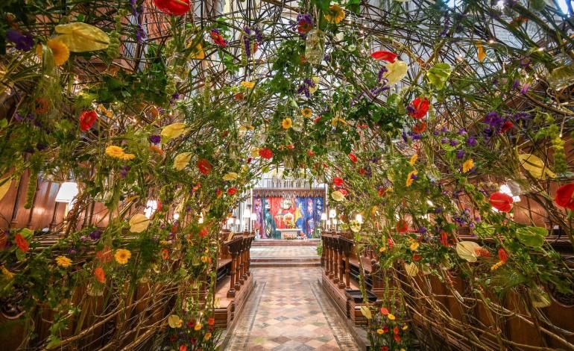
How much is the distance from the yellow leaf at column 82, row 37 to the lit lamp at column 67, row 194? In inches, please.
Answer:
Approximately 76.0 in.
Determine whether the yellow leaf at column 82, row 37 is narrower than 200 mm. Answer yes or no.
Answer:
Yes.
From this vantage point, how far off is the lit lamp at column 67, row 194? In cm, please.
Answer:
265.7 cm.
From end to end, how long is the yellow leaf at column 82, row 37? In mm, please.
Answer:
Roughly 183 mm.
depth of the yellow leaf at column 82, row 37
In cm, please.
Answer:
114.7 cm, roughly.
